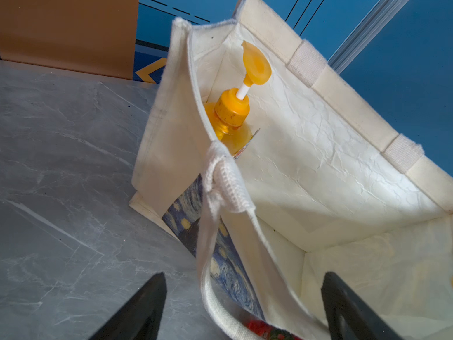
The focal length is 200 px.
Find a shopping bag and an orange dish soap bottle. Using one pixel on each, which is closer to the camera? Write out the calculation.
Shopping bag: at (332, 196), depth ≈ 31.3 cm
Orange dish soap bottle: at (227, 113), depth ≈ 21.6 cm
Depths: 21.6 < 31.3
Closer: orange dish soap bottle
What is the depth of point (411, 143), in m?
0.252
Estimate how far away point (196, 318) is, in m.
0.289
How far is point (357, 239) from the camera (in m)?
0.346
